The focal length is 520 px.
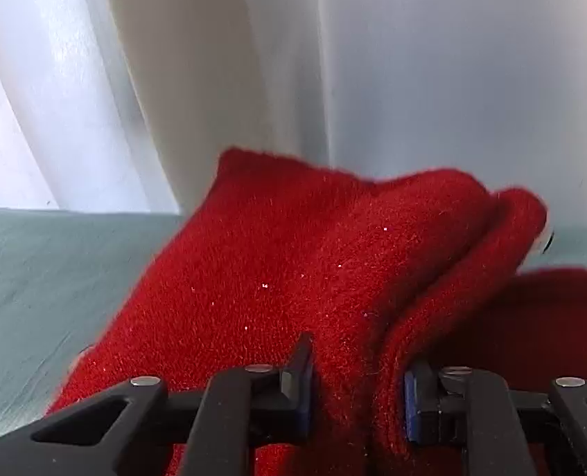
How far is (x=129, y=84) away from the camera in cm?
40.4

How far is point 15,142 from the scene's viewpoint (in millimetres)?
505

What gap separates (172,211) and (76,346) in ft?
0.614

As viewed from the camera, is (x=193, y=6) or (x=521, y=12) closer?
(x=521, y=12)

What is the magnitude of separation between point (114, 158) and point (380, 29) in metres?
0.280

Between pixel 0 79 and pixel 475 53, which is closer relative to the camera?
pixel 475 53

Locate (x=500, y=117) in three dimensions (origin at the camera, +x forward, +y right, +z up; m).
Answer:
(0.331, 0.143, 0.085)

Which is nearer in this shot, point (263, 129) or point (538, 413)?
point (538, 413)

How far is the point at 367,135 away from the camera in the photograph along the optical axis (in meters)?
0.379

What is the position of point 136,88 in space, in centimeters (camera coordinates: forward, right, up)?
(38.5, -12.8, 11.8)

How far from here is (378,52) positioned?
33.3cm

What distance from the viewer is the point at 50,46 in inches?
15.99

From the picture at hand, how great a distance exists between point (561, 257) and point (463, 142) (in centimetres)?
10.9

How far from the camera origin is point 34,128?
1.578ft

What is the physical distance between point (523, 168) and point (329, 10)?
7.10 inches

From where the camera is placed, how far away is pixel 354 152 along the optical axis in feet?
1.287

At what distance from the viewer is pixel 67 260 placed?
1.378 ft
